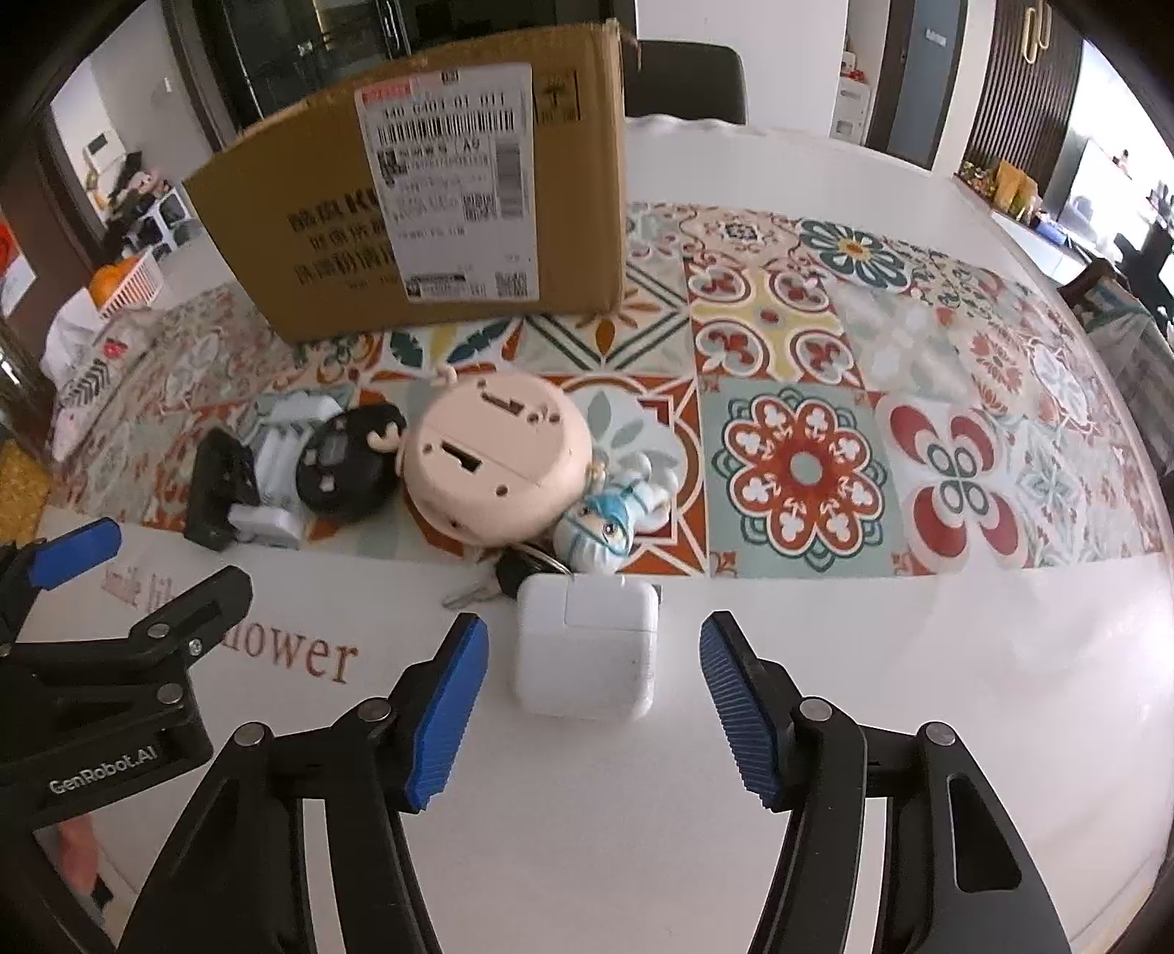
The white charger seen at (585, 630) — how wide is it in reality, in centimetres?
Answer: 4.0 centimetres
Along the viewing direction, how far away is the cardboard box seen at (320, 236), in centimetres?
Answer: 16.9 centimetres
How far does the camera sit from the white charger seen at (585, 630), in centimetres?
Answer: 13.0 centimetres
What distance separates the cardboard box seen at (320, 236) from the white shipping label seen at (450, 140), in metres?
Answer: 0.090 metres
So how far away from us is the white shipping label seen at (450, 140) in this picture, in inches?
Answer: 5.2 inches
